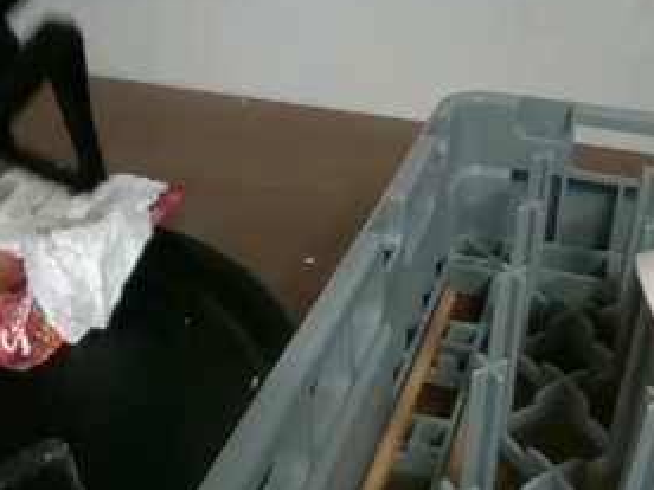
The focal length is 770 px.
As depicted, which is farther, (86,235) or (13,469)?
(86,235)

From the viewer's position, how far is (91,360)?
0.389 meters

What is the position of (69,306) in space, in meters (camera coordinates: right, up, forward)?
(-0.122, -0.029, 0.398)

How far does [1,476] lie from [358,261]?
7.70 inches

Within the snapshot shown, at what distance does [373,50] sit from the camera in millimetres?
627

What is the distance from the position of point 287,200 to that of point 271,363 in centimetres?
17.8

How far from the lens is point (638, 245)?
0.390m

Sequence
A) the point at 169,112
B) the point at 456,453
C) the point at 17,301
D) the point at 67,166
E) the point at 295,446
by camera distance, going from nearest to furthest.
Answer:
the point at 295,446
the point at 456,453
the point at 67,166
the point at 17,301
the point at 169,112

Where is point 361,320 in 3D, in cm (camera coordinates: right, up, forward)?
(1.3, -2.7, 28.1)

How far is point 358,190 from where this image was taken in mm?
537

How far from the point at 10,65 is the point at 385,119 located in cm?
38.0

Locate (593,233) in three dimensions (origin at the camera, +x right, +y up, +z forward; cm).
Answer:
(15.3, 0.7, 42.4)

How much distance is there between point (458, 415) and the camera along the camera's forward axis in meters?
0.323

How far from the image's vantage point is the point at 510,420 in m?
0.316

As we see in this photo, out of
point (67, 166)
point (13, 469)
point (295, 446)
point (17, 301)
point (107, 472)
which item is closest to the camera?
point (13, 469)

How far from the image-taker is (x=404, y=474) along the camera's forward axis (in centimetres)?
30.5

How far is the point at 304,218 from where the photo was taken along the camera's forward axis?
50.7cm

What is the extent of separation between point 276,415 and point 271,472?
1.5cm

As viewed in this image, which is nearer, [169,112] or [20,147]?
[20,147]

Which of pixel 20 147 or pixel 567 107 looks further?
pixel 567 107

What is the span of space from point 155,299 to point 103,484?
121 mm

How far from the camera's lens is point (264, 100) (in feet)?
2.235

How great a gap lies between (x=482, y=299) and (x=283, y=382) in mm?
210
